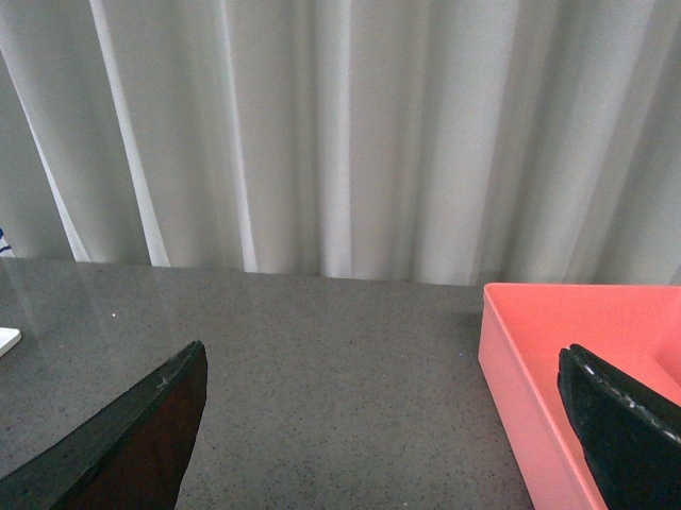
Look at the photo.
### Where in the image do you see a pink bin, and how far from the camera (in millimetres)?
(532,340), 524 millimetres

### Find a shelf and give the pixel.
no shelf in this image

